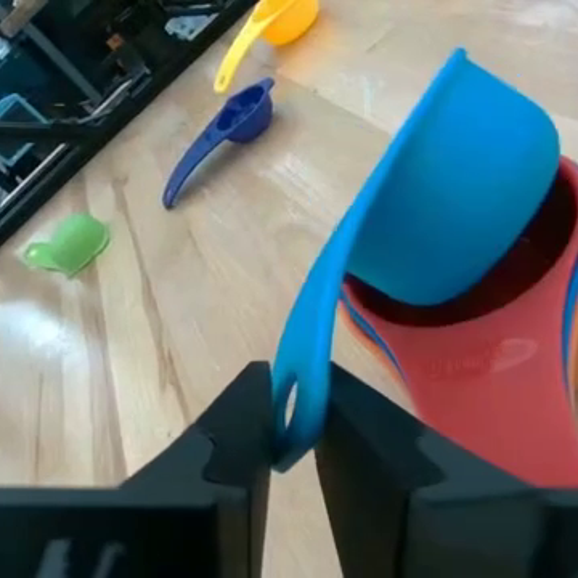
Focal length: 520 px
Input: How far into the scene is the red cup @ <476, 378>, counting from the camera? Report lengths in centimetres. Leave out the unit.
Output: 13.0
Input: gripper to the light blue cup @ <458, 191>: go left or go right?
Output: right
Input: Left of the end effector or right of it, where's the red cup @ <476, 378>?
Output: right
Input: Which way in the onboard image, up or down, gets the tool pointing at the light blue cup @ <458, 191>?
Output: up
